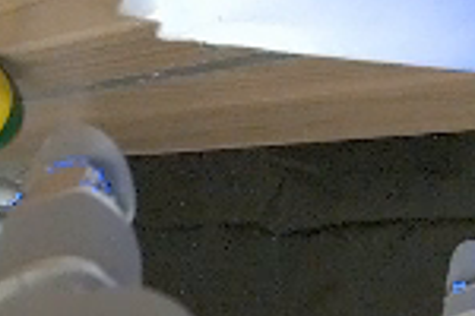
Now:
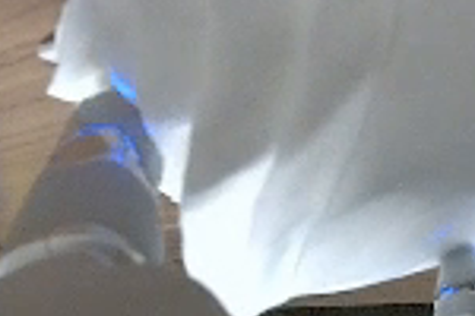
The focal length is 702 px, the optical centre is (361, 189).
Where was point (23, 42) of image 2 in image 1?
out of view
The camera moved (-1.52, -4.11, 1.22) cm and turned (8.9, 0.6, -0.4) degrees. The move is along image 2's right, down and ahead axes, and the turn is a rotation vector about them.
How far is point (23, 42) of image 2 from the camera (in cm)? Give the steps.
Match in image 1: out of view, so can't triangulate
Estimated depth ≈ 16.3 cm
